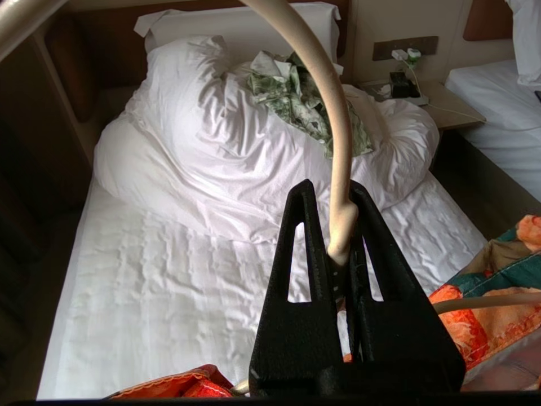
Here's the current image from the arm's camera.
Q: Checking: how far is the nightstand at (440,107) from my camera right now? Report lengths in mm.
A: 1821 mm.
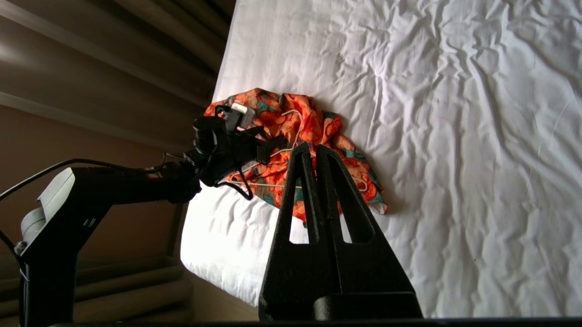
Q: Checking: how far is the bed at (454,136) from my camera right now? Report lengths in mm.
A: 642 mm.
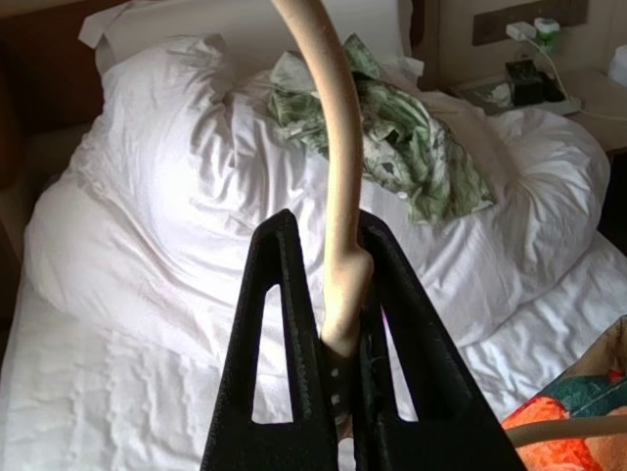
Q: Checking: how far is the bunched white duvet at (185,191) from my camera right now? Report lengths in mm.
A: 976 mm.
